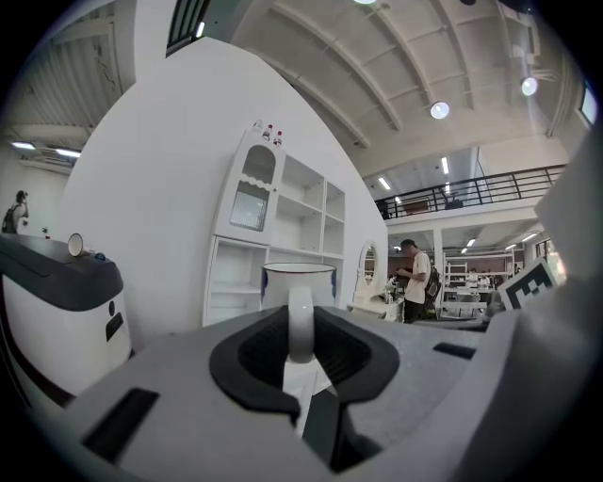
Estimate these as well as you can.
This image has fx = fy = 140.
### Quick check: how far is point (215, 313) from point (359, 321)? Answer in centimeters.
Best guess: 94.4 cm.

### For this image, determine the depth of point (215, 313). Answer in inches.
Close to 28.5 in.

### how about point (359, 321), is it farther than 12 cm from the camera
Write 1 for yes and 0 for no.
0

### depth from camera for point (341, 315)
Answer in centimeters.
Somewhere near 8.9 cm.

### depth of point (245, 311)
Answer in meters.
It's about 0.847 m away.

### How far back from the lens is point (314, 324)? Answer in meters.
0.096 m.

